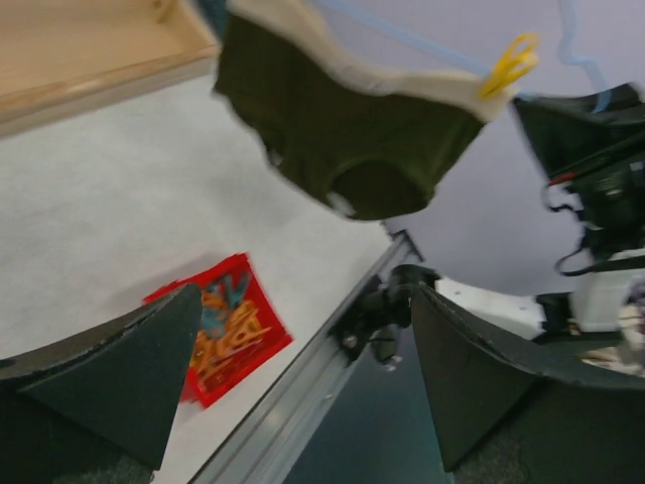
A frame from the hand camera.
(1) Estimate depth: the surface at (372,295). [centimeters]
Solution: 68.5 cm
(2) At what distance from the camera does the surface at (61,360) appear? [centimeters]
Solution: 7.7 cm
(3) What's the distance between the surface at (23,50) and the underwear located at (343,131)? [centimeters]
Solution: 38.9 cm
